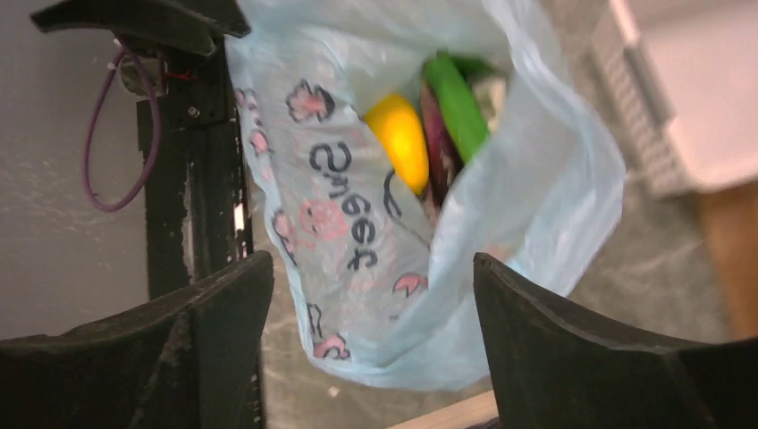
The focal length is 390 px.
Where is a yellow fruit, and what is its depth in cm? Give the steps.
Position in the image: (393, 121)
Endpoints: (381, 101), (428, 177)
Span in pixels = sqrt((428 - 381)**2 + (177 - 101)**2) = 89 px
Actual span ~ 8.7 cm
Distance = focal length * actual span / span in pixels = 390 * 8.7 / 89 = 38.1 cm
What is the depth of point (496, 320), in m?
0.118
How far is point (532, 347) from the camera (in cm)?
8.9
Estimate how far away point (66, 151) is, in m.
0.480
